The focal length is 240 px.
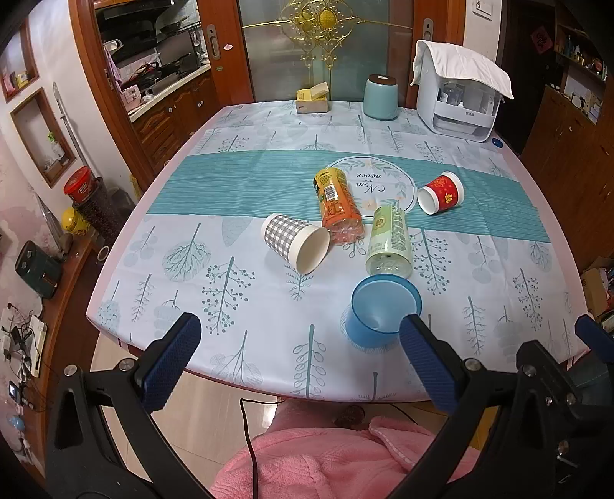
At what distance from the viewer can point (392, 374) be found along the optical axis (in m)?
0.259

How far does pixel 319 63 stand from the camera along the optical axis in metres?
0.700

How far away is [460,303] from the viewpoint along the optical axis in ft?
0.996

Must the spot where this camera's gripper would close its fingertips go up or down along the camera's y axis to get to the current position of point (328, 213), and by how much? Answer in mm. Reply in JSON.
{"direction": "up", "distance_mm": 80}

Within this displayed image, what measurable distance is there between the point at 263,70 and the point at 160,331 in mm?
920

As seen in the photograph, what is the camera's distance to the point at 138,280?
1.204ft

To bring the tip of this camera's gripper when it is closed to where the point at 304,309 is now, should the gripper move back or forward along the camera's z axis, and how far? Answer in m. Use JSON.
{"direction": "forward", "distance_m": 0.194}

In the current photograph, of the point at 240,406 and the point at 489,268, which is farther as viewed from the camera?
the point at 240,406

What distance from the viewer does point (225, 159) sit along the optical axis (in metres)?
0.566

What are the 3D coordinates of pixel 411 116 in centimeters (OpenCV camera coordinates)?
(39.5, -45.4, 69.1)

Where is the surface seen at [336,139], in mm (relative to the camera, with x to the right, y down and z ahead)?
(94, -279, 589)

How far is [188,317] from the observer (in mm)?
97

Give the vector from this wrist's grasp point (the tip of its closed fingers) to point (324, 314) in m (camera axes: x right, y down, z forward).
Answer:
(0.032, 0.066, 0.188)

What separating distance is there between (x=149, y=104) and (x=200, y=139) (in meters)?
1.015

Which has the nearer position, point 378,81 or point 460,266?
point 460,266

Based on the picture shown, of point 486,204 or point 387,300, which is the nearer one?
point 387,300

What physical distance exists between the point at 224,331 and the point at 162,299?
5.27 inches

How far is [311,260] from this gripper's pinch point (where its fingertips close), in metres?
0.227

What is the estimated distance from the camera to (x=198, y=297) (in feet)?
1.127

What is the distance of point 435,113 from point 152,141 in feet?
5.300

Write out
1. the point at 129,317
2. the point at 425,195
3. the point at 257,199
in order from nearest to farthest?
the point at 129,317 < the point at 425,195 < the point at 257,199

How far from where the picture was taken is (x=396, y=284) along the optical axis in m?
0.234

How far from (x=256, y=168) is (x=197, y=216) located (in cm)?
18.1

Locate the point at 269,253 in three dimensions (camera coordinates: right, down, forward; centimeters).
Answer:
(-5.2, 1.7, 38.5)

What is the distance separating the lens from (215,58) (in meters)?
0.684

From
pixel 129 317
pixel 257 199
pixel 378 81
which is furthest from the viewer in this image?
pixel 378 81

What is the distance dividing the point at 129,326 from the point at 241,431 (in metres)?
0.831
